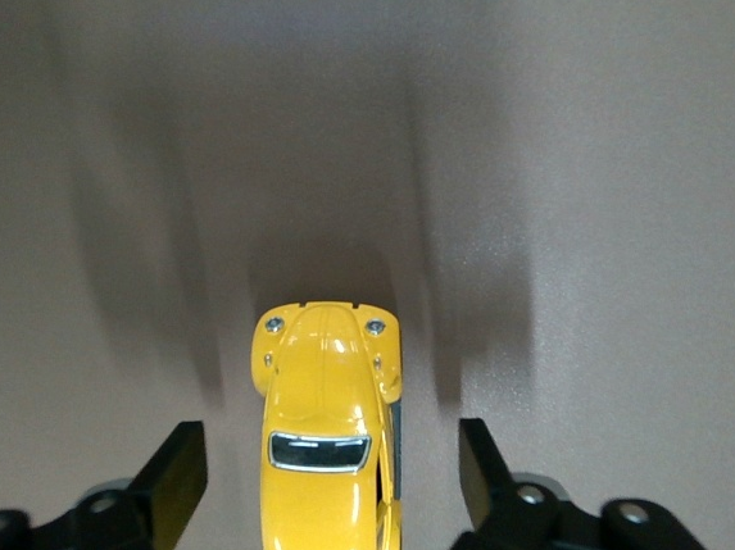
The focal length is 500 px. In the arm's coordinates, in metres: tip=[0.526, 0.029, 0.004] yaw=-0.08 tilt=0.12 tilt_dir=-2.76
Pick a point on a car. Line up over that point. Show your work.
Car: pixel (325, 453)
Going straight down, the gripper lands at: (333, 431)
Offset right in the image: about 0.004 m
Offset up in the image: about 0.013 m (measured in the arm's xy plane; from this camera angle, the point appears below the landing spot)
Image right, in the arm's axes = (cos(yaw), sin(yaw)) = (cos(-0.08), sin(-0.08)) = (0.997, -0.080)
Image up, in the arm's axes = (-sin(yaw), cos(yaw)) = (0.080, 0.997)
Move = offset right * image right + offset up * image up = 0.004 * (0.997, -0.080) + 0.013 * (0.080, 0.997) = (0.005, 0.013) m
Goal = tip + move = (0.526, 0.029) + (0.005, 0.013) = (0.531, 0.042) m
Distance to move = sqrt(0.005^2 + 0.013^2) = 0.014 m
Lined up to begin with (within 0.02 m)? 0.014 < 0.02, so yes
